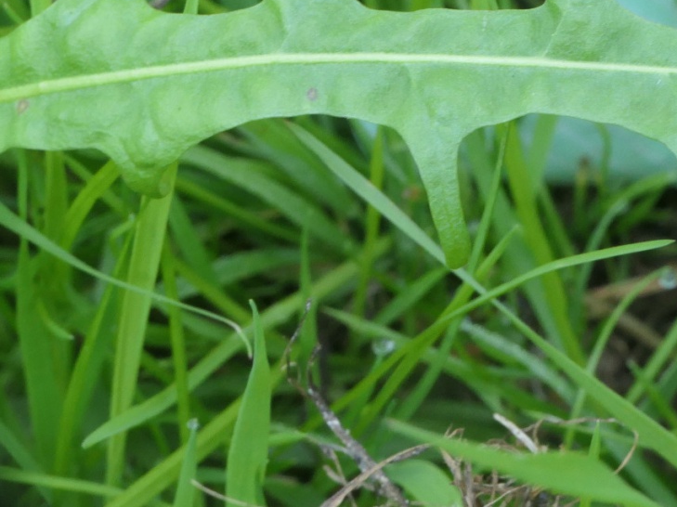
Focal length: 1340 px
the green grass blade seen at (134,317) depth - 21 centimeters.
